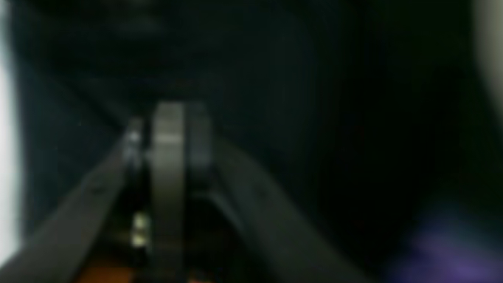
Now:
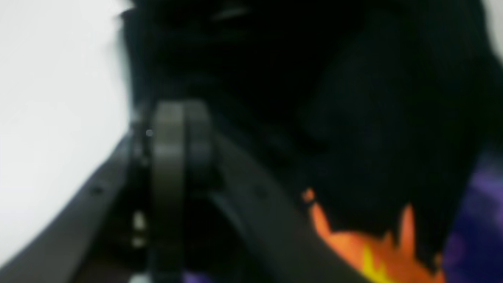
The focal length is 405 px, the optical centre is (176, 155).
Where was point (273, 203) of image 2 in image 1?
on the gripper
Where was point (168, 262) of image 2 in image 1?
on the gripper
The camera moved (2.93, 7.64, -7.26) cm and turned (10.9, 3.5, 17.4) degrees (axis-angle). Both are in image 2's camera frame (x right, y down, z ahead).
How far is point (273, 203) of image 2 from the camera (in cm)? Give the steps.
Same point in image 1: it moves with the camera, so can't triangulate
Depth ≈ 8.1 cm
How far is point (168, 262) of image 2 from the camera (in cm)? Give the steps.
Same point in image 1: it moves with the camera, so can't triangulate
Depth ≈ 9.9 cm
